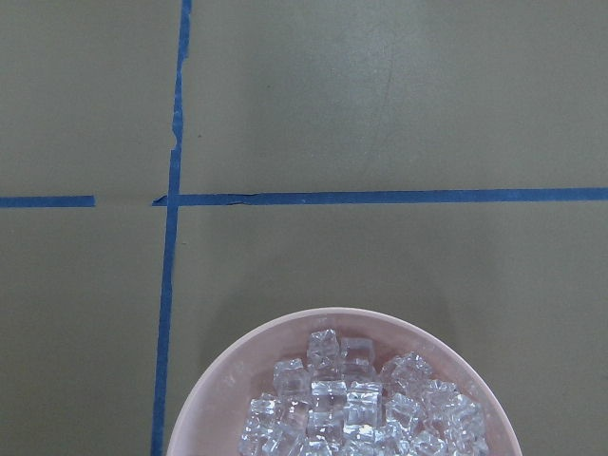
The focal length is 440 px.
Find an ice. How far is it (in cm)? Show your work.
Position in the image: (328, 393)
Endpoints: (312, 396), (346, 396)
Size in the image = 346 - 312 = 34 px
True size ~ 2.4 cm
Depth = focal length * true size / size in the image = 440 * 2.4 / 34 = 31.1 cm
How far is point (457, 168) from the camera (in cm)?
36.3
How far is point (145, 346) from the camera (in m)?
0.367
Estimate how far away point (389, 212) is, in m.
0.364
